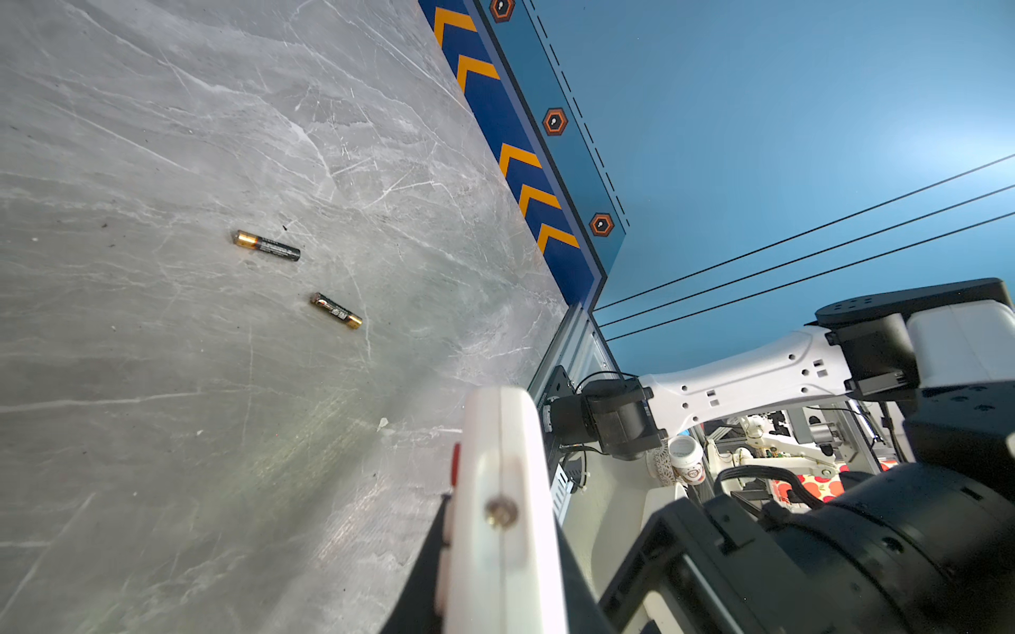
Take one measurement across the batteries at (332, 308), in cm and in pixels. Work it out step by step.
Actual size ≈ 4.4 cm
Edges: (313, 296), (360, 325)
Apparent size = √((360 − 313)² + (325 − 296)²) = 55 px
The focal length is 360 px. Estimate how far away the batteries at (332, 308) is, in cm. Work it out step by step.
Distance = focal length × actual size ÷ apparent size = 360 × 4.4 ÷ 55 = 28.8 cm
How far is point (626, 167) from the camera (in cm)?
63.0
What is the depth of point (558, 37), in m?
0.594
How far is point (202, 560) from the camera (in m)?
0.197
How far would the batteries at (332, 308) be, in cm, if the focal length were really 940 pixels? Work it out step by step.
Distance = focal length × actual size ÷ apparent size = 940 × 4.4 ÷ 55 = 75.2 cm
